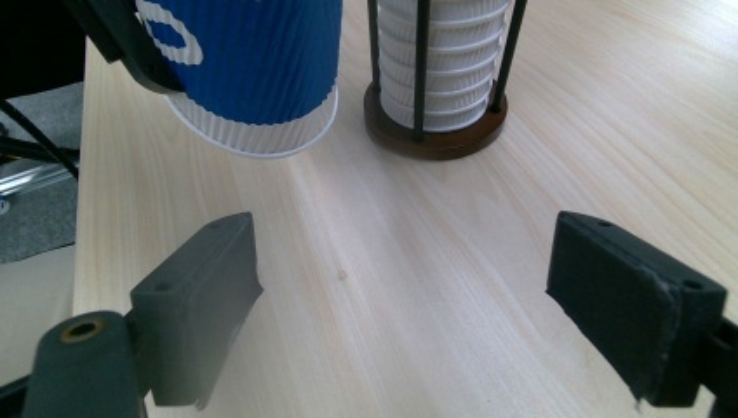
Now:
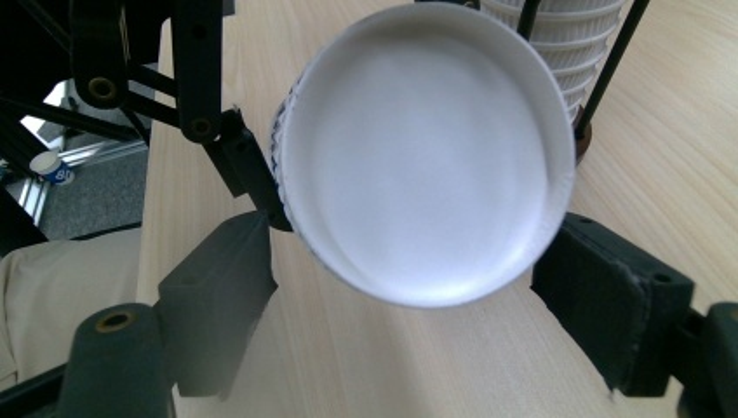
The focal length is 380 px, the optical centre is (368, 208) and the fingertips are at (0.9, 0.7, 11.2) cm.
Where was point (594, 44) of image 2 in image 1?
[491, 20]
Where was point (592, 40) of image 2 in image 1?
[488, 17]
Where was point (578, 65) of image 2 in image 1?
[480, 40]
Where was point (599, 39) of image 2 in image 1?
[496, 14]
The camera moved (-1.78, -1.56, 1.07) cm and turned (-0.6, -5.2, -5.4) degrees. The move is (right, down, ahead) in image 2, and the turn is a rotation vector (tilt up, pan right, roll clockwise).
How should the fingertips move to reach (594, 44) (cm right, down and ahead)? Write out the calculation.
Match in image 1: (491, 20)
Lens distortion: small
Corrected for the turn = (491, 20) rotated by (0.6, 5.2, 5.4) degrees = (549, 23)
Shift in x = 549 - 594 = -45 px
Pixels from centre = 549 - 368 = 181 px
Depth = (focal length · move right - pixels from centre · move ahead) / shift = (380 · (-1.78) - 181 · 1.07) / (-45) = (-676.4 - 193.67) / (-45) = -870.07 / (-45) = 19.3 cm
Right of the camera = (x - centre x) · depth / focal length = (594 - 368) · 19.3 / 380 = 11.5 cm
Down from the camera = (y - centre y) · depth / focal length = (44 - 208) · 19.3 / 380 = -8.3 cm
Offset = (right, down, depth) - fingertips = (11.5, -8.3, 19.3) - (0.9, 0.7, 11.2) = (10.6, -9.0, 8.1) cm
Between the fingers? no
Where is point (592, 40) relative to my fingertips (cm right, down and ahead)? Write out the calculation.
Match in image 1: (488, 17)
Lens distortion: small
Corrected for the turn = (488, 17) rotated by (0.6, 5.2, 5.4) degrees = (547, 19)
Shift in x = 547 - 592 = -45 px
Pixels from centre = 547 - 368 = 179 px
Depth = (focal length · move right - pixels from centre · move ahead) / shift = (380 · (-1.78) - 179 · 1.07) / (-45) = (-676.4 - 191.53) / (-45) = -867.93 / (-45) = 19.3 cm
Right of the camera = (x - centre x) · depth / focal length = (592 - 368) · 19.3 / 380 = 11.4 cm
Down from the camera = (y - centre y) · depth / focal length = (40 - 208) · 19.3 / 380 = -8.5 cm
Offset = (right, down, depth) - fingertips = (11.4, -8.5, 19.3) - (0.9, 0.7, 11.2) = (10.5, -9.2, 8.1) cm
Between the fingers? no
